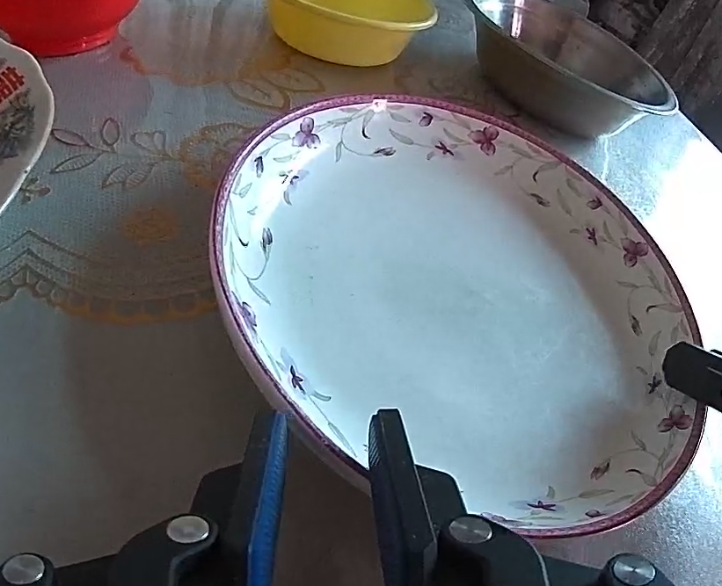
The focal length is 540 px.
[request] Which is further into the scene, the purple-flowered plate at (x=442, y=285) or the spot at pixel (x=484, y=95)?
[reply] The spot at pixel (x=484, y=95)
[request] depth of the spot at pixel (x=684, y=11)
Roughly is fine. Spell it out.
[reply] One hundred seventy-eight centimetres
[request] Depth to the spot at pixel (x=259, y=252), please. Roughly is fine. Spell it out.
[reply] Nineteen centimetres
